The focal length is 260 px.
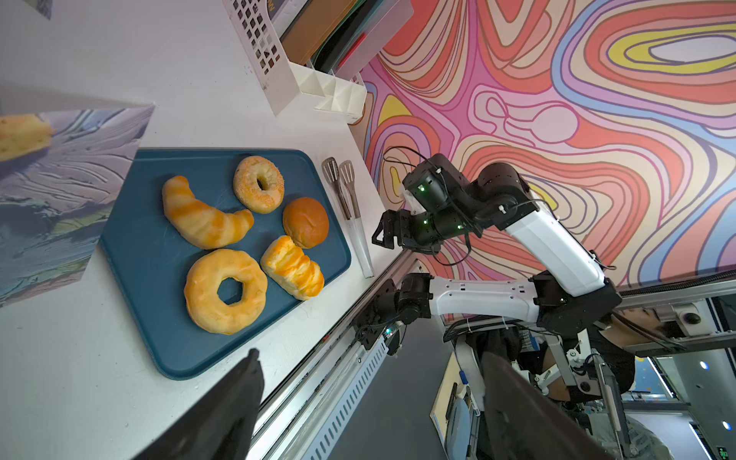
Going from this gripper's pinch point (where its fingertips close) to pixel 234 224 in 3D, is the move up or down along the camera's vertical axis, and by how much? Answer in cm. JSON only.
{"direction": "up", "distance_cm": 5.5}

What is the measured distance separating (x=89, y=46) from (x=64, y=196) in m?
0.354

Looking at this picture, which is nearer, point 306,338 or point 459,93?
point 306,338

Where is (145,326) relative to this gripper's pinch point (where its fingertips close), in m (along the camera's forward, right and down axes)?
(0.187, -0.246, 0.052)

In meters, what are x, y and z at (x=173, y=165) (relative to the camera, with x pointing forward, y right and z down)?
(0.358, -0.272, -0.080)

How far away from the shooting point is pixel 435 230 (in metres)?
0.445

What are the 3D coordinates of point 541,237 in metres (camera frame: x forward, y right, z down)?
(0.374, 0.250, 0.014)

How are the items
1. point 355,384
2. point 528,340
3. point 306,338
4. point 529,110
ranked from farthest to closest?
1. point 528,340
2. point 529,110
3. point 355,384
4. point 306,338

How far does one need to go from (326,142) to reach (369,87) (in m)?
0.268

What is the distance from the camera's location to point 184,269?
0.329 meters

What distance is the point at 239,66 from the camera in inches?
20.39

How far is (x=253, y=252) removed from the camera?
0.408 metres

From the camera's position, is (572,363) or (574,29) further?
(572,363)

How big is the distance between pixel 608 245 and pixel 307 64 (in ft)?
2.688

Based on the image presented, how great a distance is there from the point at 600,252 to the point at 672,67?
1.254 ft

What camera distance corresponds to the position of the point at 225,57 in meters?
0.500

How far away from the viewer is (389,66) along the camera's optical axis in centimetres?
76.1

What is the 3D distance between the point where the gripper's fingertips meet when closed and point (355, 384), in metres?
0.454

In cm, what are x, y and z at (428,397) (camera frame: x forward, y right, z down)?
(65.8, 15.1, 40.8)

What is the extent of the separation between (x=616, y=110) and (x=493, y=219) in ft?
1.554

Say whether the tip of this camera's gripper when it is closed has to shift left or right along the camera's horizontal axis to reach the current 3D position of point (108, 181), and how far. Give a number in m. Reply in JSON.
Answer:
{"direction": "left", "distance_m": 0.138}

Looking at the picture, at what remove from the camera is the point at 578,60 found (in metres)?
0.573

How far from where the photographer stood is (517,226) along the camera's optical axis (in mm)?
369

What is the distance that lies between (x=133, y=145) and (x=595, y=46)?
81.0cm

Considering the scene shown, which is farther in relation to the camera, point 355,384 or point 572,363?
point 572,363

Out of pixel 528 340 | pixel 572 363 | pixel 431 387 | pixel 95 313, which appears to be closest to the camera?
pixel 95 313

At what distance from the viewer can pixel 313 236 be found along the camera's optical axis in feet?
1.559
